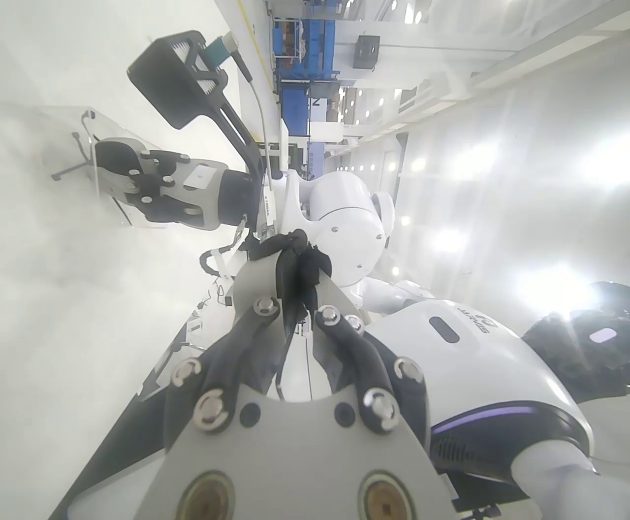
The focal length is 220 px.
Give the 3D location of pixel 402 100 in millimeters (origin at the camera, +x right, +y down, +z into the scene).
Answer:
(2269, -3580, 4998)

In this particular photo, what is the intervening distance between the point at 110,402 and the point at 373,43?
18.766ft

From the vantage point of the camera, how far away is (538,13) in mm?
3089

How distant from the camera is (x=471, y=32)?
3732 mm

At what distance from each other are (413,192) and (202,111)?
612.4cm

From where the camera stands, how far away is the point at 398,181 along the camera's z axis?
5.732 meters

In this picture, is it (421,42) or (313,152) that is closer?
(421,42)

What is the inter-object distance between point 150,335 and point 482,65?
5962 mm

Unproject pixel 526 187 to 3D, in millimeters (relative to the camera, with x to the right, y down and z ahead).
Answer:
(3482, -1094, 3419)

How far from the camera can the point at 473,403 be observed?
0.325m

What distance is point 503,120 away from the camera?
3641 millimetres

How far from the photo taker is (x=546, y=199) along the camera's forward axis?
321.9 centimetres

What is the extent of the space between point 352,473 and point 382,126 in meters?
6.765

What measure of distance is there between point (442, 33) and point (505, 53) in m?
1.087

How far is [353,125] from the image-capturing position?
5.682m

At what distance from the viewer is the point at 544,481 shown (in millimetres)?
281

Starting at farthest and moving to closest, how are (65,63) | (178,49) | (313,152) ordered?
1. (313,152)
2. (65,63)
3. (178,49)

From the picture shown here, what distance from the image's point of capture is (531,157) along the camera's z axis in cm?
334.5

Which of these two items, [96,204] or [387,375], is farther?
[96,204]

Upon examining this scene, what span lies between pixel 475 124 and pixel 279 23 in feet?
12.887

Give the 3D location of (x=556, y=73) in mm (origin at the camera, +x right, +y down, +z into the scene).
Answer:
(3513, -2553, 3037)

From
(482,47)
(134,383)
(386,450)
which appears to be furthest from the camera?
(482,47)

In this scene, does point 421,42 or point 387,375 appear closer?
point 387,375
